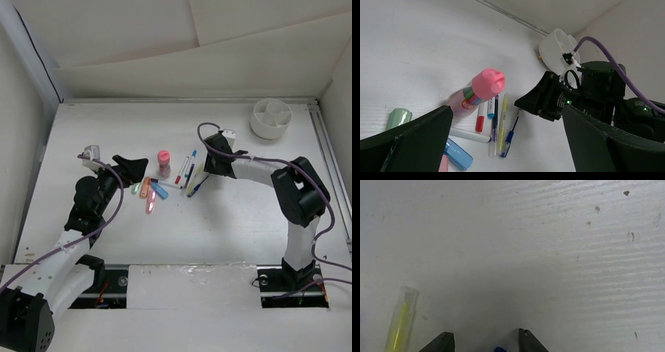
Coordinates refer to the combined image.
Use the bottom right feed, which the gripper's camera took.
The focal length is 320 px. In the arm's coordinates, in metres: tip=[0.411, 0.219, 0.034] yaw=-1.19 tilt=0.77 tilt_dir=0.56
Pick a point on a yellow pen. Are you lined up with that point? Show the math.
Yellow pen: at (397, 330)
Spot straight below the gripper: (487, 335)
Offset right in the picture ~ -0.046 m
Offset up in the picture ~ 0.001 m
Picture right, in the arm's axes = (cos(yaw), sin(yaw)) = (cos(-1.19), sin(-1.19)) = (0.372, -0.928)
Picture up, in the arm's axes = (-sin(yaw), cos(yaw)) = (0.928, 0.372)
Move = offset right * picture right + offset up * picture up = -0.046 * (0.372, -0.928) + 0.001 * (0.928, 0.372) = (-0.016, 0.043) m
Target = tip + move = (0.411, 0.219) + (-0.016, 0.043) = (0.395, 0.262) m
Length of the move = sqrt((-0.016)**2 + 0.043**2) = 0.046 m
Lined up (within 0.02 m)? 0.046 >= 0.02, so no
